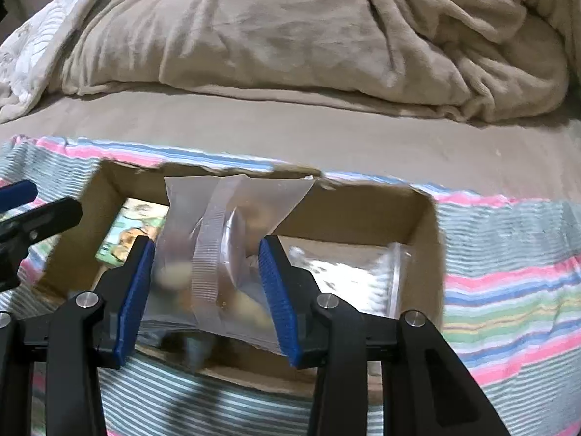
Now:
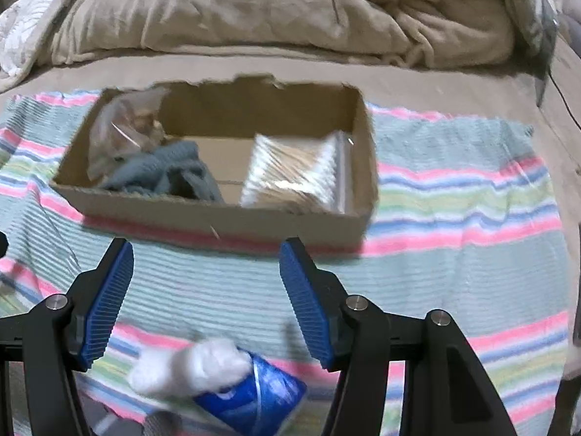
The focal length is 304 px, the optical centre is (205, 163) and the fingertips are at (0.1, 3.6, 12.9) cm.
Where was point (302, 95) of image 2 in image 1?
[356, 197]
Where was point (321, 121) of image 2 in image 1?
[375, 227]
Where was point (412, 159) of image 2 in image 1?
[469, 258]
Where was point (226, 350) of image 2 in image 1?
out of view
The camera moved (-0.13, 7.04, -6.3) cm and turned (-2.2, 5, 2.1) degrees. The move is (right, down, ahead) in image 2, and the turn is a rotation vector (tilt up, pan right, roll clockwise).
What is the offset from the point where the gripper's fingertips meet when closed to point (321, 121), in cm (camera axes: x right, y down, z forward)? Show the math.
In image 1: (375, 227)
Lens distortion: too large to triangulate
Estimated depth ≈ 25.8 cm
Right of the camera ≈ 10.4 cm
Down from the camera ≈ -3.8 cm
From the fingertips = (right, down, depth) - fingertips = (10.4, -3.8, 25.8) - (0.1, 3.6, 12.9) = (10.3, -7.4, 12.9) cm
Would the fingertips close on that exact spot? no
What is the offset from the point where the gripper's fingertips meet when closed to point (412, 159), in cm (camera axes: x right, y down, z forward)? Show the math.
In image 1: (469, 258)
Lens distortion: too large to triangulate
Estimated depth ≈ 25.4 cm
Right of the camera ≈ 20.9 cm
Down from the camera ≈ -0.4 cm
From the fingertips = (right, down, depth) - fingertips = (20.9, -0.4, 25.4) - (0.1, 3.6, 12.9) = (20.8, -4.0, 12.5) cm
Would the fingertips close on that exact spot? no
